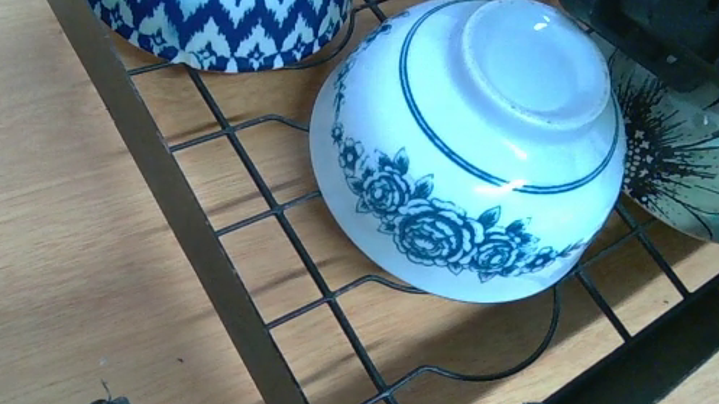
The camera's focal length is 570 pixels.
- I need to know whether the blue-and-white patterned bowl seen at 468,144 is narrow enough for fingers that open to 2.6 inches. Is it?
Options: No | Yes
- No
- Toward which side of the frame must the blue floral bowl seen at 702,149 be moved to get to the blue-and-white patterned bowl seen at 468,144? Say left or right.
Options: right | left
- left
